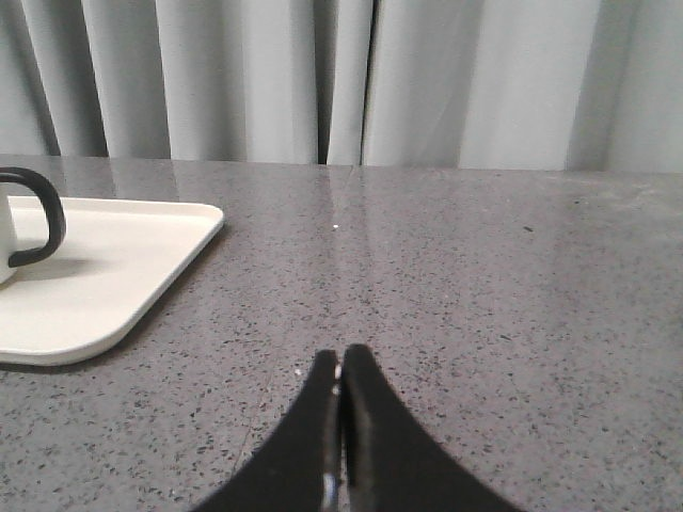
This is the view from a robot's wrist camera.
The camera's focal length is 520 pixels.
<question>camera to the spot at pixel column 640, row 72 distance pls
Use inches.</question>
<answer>23.8</answer>
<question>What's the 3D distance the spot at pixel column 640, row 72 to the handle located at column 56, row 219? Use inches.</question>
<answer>24.2</answer>
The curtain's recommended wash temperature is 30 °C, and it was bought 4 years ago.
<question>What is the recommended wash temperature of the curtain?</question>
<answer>30 °C</answer>
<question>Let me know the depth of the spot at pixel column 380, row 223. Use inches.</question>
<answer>18.1</answer>
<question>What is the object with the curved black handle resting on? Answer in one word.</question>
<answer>Tray</answer>
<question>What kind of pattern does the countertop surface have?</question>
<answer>Speckled, with small flecks</answer>
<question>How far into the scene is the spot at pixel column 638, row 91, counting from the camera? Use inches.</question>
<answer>24.0</answer>
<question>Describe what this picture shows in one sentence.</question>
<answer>A dark gripper reaches over a speckled grey countertop with a pale tray at the left holding a partly visible white object with a black handle, in front of a light grey curtain.</answer>
